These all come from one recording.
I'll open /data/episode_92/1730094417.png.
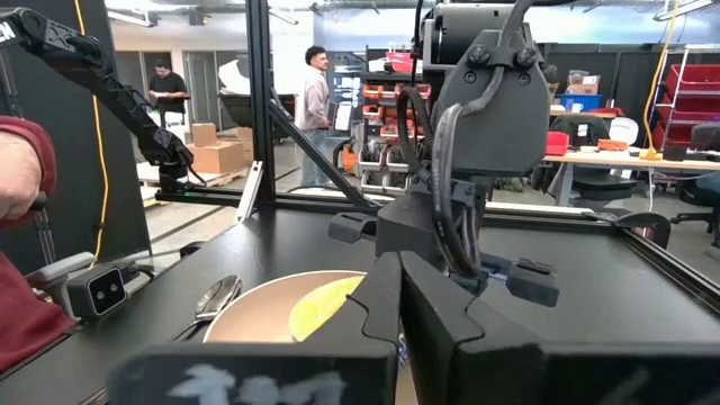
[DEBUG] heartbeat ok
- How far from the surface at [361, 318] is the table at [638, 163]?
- 2.34 meters.
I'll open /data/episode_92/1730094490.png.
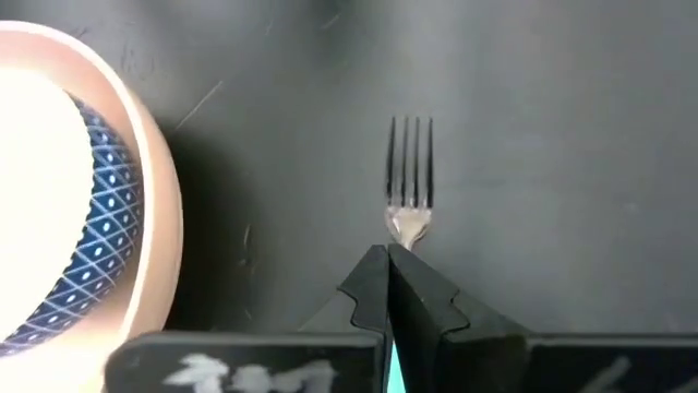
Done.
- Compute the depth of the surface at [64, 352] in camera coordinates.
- 0.16 meters.
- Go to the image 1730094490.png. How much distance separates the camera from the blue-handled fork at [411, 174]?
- 0.17 meters.
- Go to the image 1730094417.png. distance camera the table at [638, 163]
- 1.88 meters.
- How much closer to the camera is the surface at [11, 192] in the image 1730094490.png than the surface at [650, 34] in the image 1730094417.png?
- 3.46 meters.
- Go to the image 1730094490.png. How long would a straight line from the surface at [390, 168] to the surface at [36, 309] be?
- 0.15 meters.
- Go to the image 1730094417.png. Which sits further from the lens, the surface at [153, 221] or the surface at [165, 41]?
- The surface at [165, 41].
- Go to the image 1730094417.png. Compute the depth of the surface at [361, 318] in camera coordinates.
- 0.06 meters.
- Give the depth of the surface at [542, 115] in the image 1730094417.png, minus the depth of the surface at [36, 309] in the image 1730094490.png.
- 0.08 meters.
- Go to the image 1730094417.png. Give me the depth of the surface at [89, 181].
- 1.92 meters.
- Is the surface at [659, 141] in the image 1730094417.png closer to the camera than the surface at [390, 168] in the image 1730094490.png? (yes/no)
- No.
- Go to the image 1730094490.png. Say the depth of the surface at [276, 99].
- 0.19 meters.
